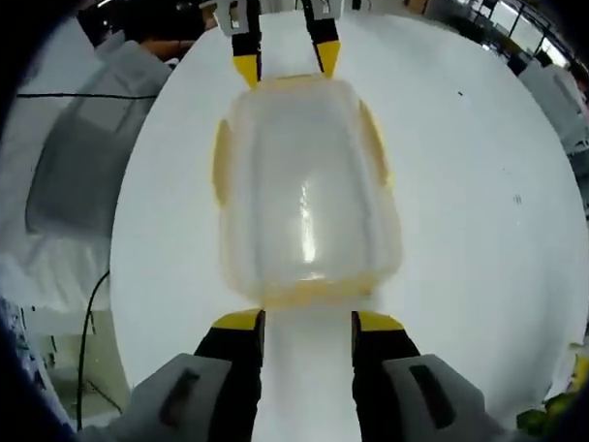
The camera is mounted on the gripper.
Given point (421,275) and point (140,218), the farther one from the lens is point (140,218).
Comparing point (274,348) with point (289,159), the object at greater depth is point (289,159).
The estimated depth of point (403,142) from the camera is 20.1 cm.
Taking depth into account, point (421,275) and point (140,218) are 33.0 cm apart.
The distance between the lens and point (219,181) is 21.3 cm.
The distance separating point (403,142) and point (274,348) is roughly 25.4 cm.
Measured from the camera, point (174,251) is 19.6 cm away.
